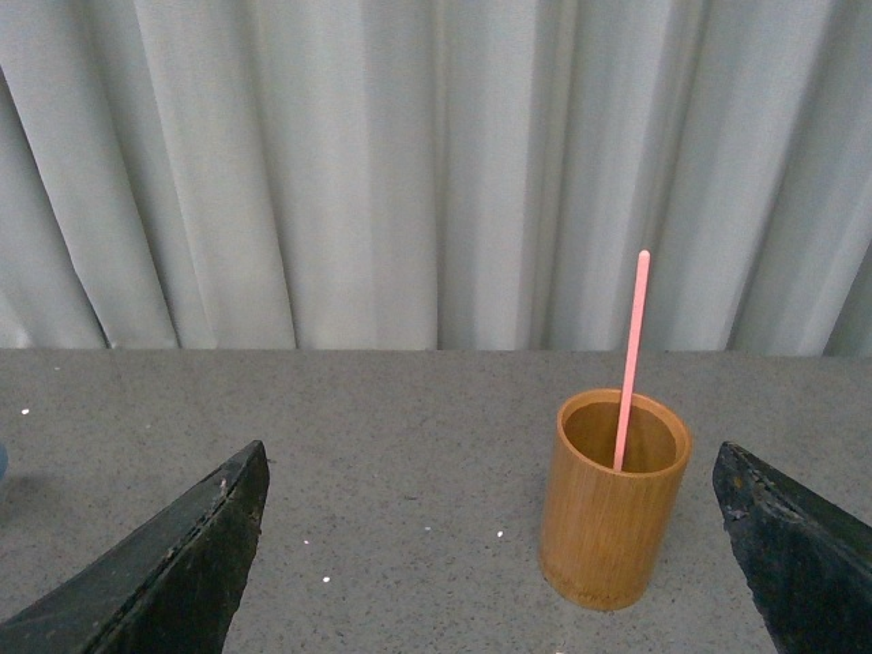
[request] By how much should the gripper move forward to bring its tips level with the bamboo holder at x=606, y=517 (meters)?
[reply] 0.150 m
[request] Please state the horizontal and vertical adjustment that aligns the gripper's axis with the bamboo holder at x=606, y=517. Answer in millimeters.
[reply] Right 94 mm and down 188 mm
